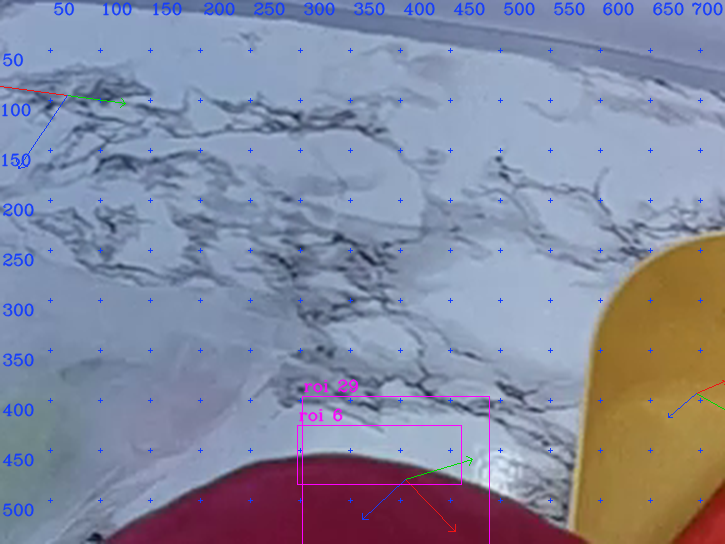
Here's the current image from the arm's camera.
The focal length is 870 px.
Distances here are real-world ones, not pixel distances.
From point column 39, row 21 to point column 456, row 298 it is 339 mm.
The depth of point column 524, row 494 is 363 mm.
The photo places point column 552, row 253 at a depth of 414 mm.
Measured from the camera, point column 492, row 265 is 414 mm away.
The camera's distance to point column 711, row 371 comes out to 351 mm.
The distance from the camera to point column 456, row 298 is 409 mm.
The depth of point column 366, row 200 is 439 mm.
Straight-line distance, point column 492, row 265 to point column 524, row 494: 111 mm.
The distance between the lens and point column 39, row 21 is 534 mm.
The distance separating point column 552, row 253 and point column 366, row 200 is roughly 97 mm.
